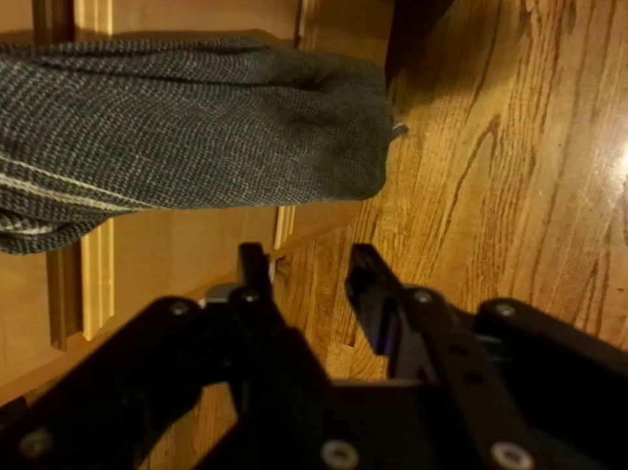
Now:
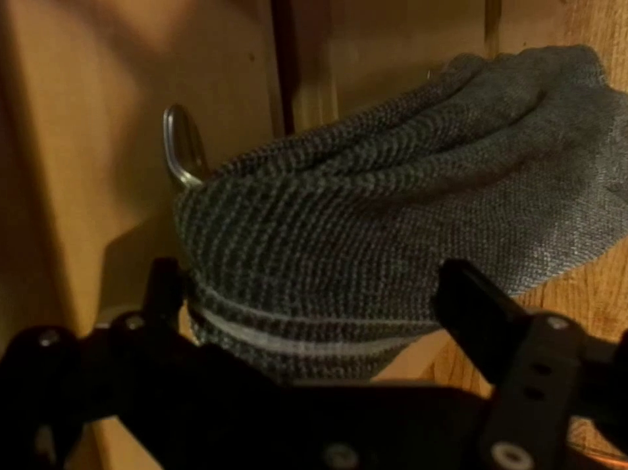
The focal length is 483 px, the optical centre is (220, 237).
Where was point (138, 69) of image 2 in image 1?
out of view
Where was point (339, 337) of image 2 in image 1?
[29, 178]
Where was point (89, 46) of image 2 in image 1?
out of view
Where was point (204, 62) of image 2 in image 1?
out of view
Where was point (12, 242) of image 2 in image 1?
out of view
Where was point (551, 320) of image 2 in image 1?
on the gripper
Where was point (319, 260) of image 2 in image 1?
[17, 119]
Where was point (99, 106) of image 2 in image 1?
out of view
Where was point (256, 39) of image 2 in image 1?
out of view
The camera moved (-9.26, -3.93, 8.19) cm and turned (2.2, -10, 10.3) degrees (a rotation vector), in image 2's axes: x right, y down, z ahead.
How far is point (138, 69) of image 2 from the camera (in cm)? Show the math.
Match in image 1: out of view, so can't triangulate
Depth ~ 14.8 cm
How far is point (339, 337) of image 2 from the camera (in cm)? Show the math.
Match in image 1: (29, 178)
Lens distortion: small
With the camera's turn undone = (29, 178) rotated by (-2.2, 10, -10.3) degrees = (116, 225)
Shift in x = 116 - 339 = -223 px
Pixels from centre = 116 - 220 = -104 px
Depth = (focal length * move right - pixels from centre * move ahead) / shift = (483 * (-9.26) - (-104) * 8.19) / (-223) = (-4472.58 - (-851.76)) / (-223) = -3620.82 / (-223) = 16.2 cm
